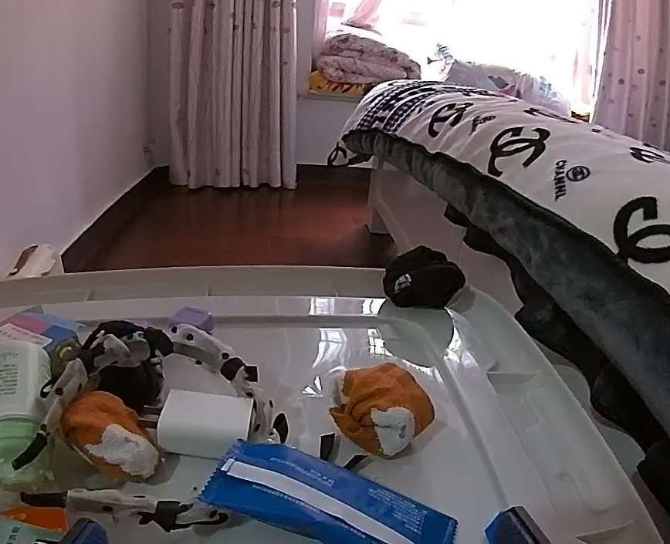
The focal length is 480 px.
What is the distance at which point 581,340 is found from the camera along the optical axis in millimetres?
413

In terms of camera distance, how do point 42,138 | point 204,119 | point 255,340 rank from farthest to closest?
1. point 204,119
2. point 42,138
3. point 255,340

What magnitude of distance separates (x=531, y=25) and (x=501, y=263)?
2.376 meters

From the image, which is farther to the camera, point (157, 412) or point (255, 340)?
point (255, 340)

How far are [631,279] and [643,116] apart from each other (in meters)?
2.507

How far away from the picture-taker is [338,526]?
0.195 metres

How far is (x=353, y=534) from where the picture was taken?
0.635 ft

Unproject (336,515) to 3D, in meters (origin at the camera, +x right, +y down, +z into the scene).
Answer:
(0.002, 0.111, 0.199)

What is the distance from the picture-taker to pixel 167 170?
2.207 meters

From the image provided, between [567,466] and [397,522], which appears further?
[567,466]

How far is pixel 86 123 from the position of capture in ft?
4.459

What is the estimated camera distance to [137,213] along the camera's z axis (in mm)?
1863

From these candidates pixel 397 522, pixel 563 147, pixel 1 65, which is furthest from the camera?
pixel 1 65

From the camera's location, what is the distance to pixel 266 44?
1.927 metres

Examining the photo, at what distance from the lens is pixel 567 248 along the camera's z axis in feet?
1.309

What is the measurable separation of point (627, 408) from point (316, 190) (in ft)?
6.543

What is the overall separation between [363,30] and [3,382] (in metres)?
2.447

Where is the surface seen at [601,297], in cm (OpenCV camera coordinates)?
(21.5, 0.9, 34.3)

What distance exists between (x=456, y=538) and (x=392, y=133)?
0.882 m

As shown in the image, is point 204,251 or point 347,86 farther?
point 347,86

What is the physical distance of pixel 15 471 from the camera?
18.7 cm

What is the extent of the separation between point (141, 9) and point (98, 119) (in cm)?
70.0

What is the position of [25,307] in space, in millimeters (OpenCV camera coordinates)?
(-312, 19, 410)
